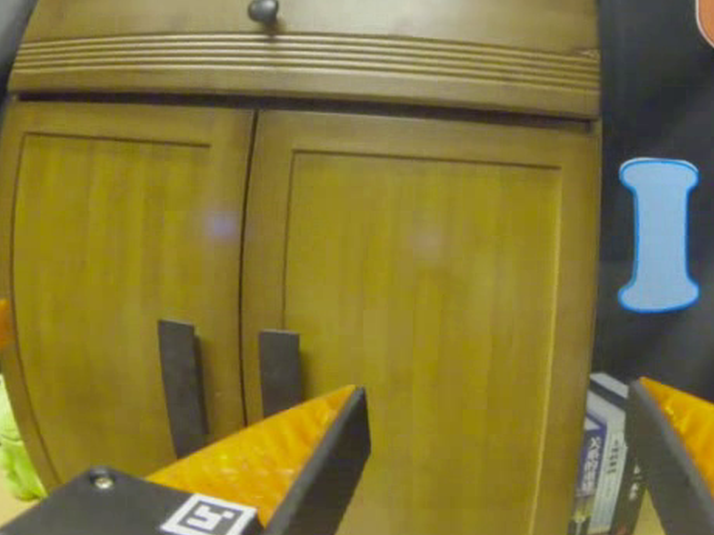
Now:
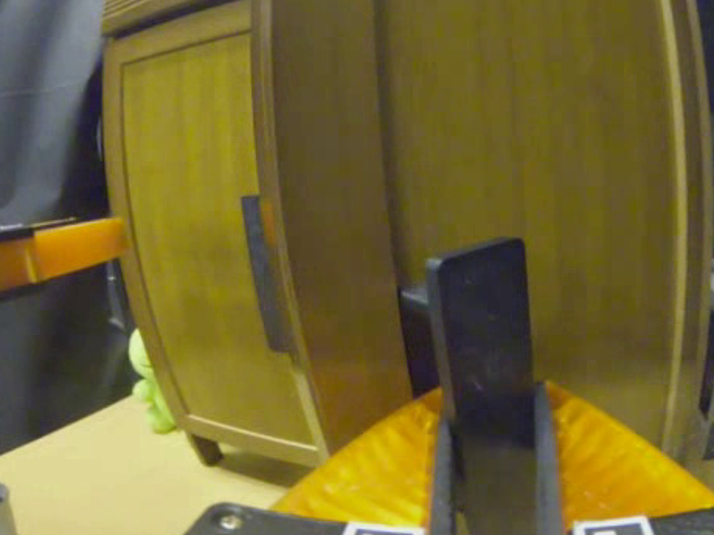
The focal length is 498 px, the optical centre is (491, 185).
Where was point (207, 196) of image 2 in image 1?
[105, 301]
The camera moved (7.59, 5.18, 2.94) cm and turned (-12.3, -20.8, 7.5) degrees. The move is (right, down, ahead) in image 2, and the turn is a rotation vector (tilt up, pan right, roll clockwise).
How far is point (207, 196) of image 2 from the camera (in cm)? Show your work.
In image 1: (105, 301)
Lens distortion: too large to triangulate
Depth by eye ≈ 38.5 cm
